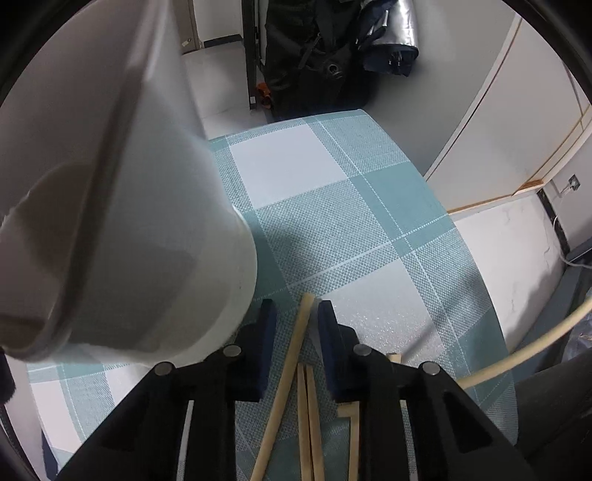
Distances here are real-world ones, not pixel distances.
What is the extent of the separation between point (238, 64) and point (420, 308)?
164.7 cm

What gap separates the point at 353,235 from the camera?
0.145 meters

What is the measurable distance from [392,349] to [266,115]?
37.46 inches

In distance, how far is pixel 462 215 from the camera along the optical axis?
2.070 feet

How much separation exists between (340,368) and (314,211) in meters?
0.105

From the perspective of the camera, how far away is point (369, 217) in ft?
0.496

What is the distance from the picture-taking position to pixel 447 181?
339 mm

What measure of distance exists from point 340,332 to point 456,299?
0.101 metres

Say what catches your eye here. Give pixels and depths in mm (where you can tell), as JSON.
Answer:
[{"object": "chopstick", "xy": [292, 370], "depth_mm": 112}, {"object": "checked cloth", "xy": [370, 222], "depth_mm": 149}, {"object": "white cup", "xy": [130, 241]}]

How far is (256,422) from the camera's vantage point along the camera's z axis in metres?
0.099

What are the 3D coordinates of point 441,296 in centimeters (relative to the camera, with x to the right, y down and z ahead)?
(9.9, 3.0, 13.0)

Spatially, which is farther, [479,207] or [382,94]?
[479,207]

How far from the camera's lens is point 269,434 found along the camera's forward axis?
95 mm

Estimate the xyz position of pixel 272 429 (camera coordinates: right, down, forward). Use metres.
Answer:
(-0.013, 0.097, 0.096)

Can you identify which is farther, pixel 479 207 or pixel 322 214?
pixel 479 207

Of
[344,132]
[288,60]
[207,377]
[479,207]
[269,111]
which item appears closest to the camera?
[207,377]

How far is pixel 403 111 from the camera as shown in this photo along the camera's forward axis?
277 mm

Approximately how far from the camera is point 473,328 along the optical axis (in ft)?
0.395
